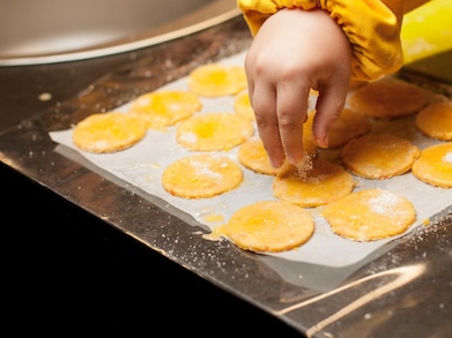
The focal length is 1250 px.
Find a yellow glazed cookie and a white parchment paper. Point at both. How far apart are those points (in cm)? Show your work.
Yellow glazed cookie: at (269, 226), depth ≈ 76.6 cm
White parchment paper: at (258, 185), depth ≈ 82.4 cm
Difference in the image plane ≈ 2.5 cm
Depth difference = 82.4 - 76.6 = 5.8 cm
Straight-line distance = sqrt(difference in the image plane^2 + depth difference^2) = sqrt(2.5^2 + 5.8^2) = 6.3 cm
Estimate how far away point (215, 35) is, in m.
1.043
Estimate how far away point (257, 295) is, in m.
0.712
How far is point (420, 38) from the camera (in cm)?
100.2
